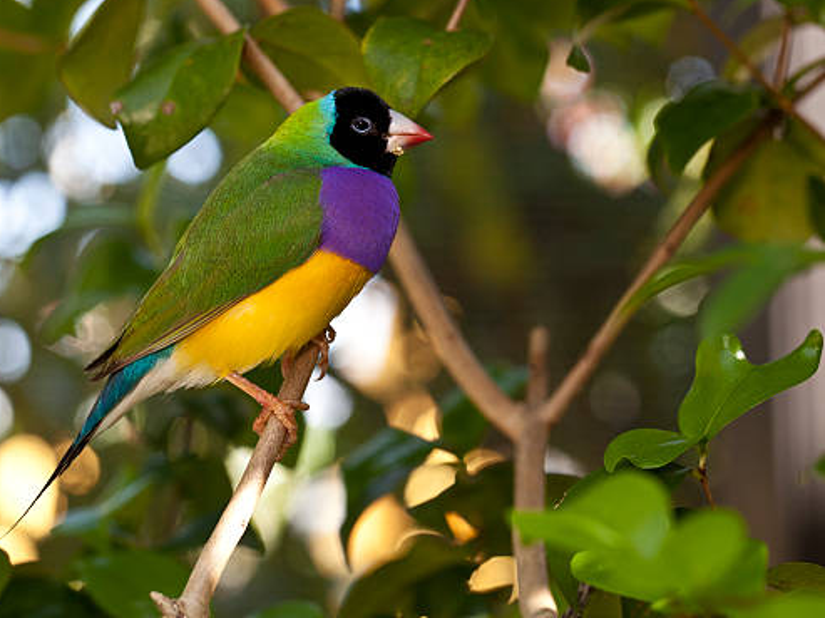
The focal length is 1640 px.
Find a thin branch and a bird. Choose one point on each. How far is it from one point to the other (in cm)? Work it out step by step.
Thin branch: at (645, 275), depth ≈ 37.7 cm
Bird: at (263, 262), depth ≈ 38.3 cm
Difference in the image plane ≈ 8.8 cm
Depth difference = 38.3 - 37.7 = 0.6 cm
Total distance = √(difference in the image plane² + depth difference²) = √(8.8² + 0.6²) = 8.8 cm
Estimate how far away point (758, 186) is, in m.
0.40
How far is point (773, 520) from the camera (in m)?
0.47
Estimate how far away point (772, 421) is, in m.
0.48
